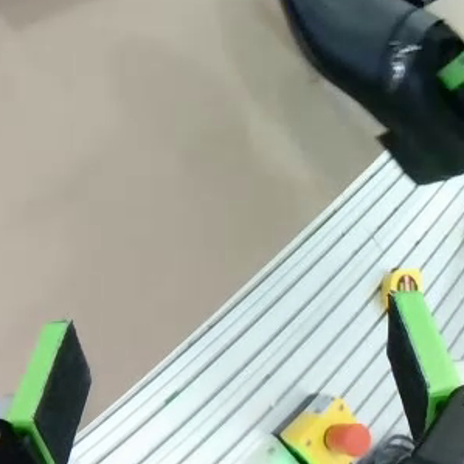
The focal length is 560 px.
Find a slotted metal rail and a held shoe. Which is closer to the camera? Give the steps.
Slotted metal rail: pixel (349, 292), depth: about 70.8 cm
Held shoe: pixel (373, 50), depth: about 45.5 cm
Comparison: 45.5 < 70.8
Closer to the camera: held shoe
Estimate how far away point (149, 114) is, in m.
0.503
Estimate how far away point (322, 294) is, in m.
0.688
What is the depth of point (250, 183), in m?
0.527
